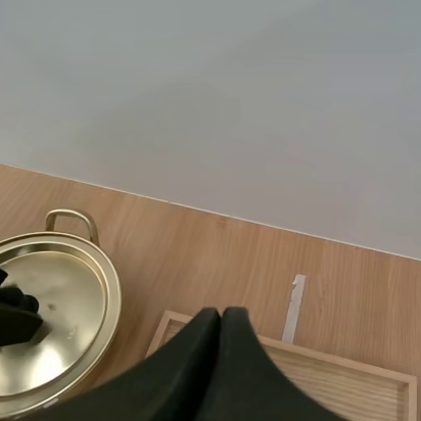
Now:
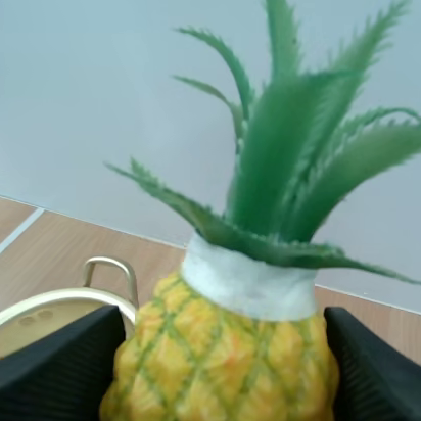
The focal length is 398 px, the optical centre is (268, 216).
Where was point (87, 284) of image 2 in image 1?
[49, 229]
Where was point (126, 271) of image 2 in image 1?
[86, 220]
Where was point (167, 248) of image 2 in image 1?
[122, 194]
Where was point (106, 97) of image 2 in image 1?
[53, 55]
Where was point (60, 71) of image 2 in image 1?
[2, 27]
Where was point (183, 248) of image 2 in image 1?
[138, 193]
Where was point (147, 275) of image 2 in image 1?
[106, 219]
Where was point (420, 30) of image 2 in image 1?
[333, 11]
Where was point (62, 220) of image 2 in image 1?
[16, 169]
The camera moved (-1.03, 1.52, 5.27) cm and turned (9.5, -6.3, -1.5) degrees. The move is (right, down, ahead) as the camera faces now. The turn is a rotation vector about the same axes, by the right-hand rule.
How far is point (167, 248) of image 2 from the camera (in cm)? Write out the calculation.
Match in image 1: (122, 194)
Lens distortion: small
With the camera's turn undone = (122, 194) rotated by (-9.5, 6.3, 1.5) degrees = (169, 257)
Disparity in y = 257 - 248 = 9 px, too small to triangulate
Depth by eye ~ 48.8 cm
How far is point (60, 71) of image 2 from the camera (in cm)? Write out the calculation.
Match in image 1: (2, 27)
Lens distortion: small
With the camera's turn undone = (2, 27) rotated by (-9.5, 6.3, 1.5) degrees = (78, 106)
Disparity in y = 106 - 71 = 35 px
Pixels from centre = 106 - 216 = -110 px
Depth = (focal length * move down - pixels from centre * move ahead) / disparity = (398 * 1.52 - (-110) * 5.27) / 35 = (604.96 - (-579.7)) / 35 = 1184.66 / 35 = 33.8 cm
